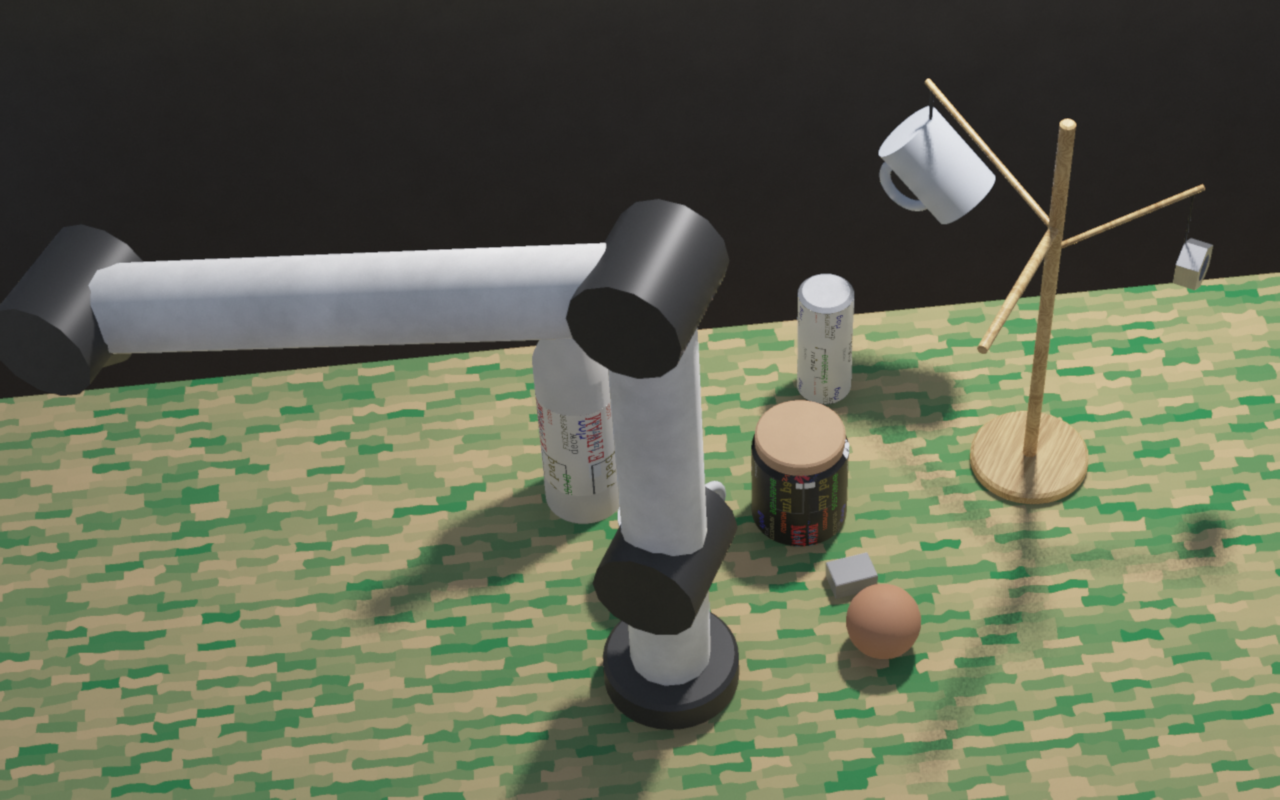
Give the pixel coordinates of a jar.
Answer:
(799, 473)

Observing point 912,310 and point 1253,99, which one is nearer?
point 912,310

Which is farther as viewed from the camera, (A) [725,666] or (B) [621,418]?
(A) [725,666]

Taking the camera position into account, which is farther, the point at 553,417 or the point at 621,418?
the point at 553,417

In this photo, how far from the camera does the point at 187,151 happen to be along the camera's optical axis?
2.682m

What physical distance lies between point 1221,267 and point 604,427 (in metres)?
1.076

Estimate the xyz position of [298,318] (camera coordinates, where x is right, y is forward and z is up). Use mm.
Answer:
(-258, 1845, 62)

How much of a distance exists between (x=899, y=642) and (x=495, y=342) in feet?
3.087

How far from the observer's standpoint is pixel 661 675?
2121 mm

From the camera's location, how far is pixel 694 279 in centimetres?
179.7

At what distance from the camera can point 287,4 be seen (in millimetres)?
2551

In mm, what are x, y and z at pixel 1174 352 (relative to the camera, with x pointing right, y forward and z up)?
(531, 2427, 47)

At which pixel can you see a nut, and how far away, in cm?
[1192,264], 212.5 cm

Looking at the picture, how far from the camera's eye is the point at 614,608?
205.0 centimetres

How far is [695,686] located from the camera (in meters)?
2.128

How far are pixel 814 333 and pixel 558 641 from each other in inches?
15.21

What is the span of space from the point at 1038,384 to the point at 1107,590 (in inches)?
7.80

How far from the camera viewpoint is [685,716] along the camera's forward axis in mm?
2124

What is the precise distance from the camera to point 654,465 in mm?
1920
